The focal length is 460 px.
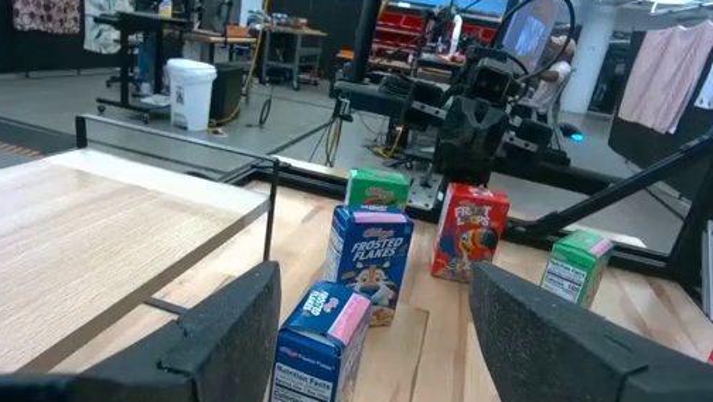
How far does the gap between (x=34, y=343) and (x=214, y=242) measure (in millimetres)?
130

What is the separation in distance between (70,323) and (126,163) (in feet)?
0.754

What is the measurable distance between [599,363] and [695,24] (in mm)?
6026

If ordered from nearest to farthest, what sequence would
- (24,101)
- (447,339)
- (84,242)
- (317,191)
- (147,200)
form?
(84,242) → (147,200) → (447,339) → (317,191) → (24,101)

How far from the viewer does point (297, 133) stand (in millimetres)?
4574

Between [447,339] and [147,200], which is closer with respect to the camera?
[147,200]

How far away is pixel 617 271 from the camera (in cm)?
73.3

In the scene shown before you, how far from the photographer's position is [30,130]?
3.386 m

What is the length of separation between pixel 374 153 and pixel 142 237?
367.1 cm

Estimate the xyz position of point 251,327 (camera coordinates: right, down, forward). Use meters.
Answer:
(-0.019, 0.022, 0.080)

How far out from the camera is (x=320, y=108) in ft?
18.258

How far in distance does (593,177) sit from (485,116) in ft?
2.161

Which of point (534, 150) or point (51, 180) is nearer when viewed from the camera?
point (51, 180)

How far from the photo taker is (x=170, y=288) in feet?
1.600

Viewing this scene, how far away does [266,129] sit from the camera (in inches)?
180.27

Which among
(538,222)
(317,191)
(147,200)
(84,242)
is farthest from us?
(317,191)

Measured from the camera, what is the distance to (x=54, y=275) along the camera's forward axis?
231 mm

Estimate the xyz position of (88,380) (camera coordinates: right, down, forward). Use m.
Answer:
(-0.022, 0.015, 0.037)

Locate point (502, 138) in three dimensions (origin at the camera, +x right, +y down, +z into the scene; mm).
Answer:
(189, -82, 602)

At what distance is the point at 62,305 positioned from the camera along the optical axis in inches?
8.29

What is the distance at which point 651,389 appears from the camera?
0.056m

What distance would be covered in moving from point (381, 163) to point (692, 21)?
3672 millimetres

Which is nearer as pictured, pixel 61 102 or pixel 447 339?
pixel 447 339
